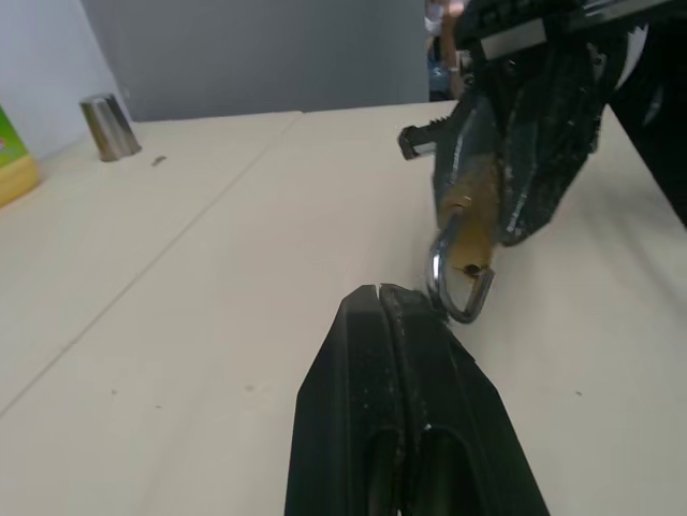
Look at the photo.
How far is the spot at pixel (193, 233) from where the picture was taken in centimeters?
35.3 centimetres.
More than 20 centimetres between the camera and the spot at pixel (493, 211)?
No.
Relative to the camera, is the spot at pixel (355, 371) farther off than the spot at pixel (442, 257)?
No.
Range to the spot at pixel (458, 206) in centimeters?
10.7 centimetres.
